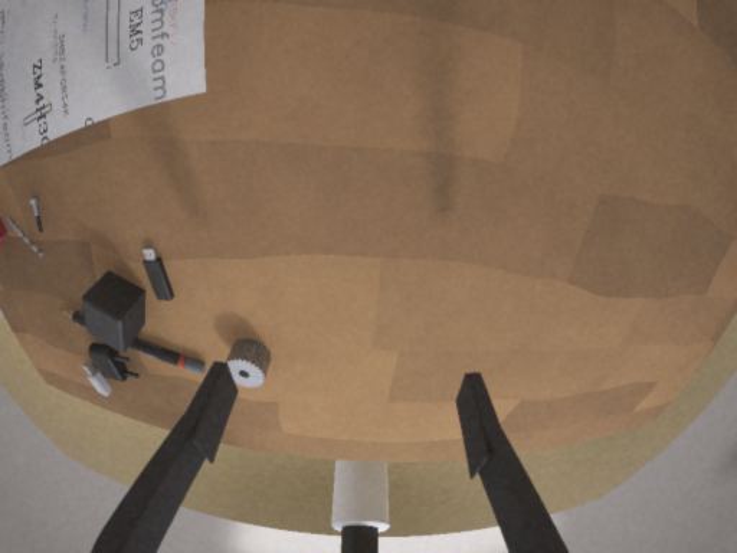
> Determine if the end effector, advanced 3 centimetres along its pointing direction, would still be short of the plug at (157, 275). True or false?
True
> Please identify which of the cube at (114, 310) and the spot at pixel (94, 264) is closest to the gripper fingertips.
The cube at (114, 310)
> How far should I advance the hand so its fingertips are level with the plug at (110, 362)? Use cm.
3.6 centimetres
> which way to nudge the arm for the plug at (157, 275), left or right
Left
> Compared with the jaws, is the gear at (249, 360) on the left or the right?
Left
